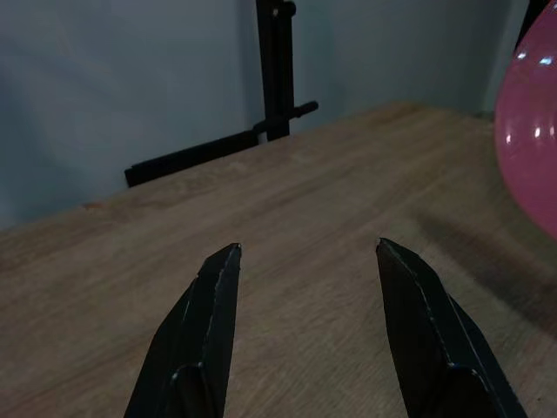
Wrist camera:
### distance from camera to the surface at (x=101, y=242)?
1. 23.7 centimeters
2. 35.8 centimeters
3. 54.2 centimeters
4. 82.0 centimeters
2

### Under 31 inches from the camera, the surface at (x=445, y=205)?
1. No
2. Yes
2

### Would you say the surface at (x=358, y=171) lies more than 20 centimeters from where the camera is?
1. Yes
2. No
1

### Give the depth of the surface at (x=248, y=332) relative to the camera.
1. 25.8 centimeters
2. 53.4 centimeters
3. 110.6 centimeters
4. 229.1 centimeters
1

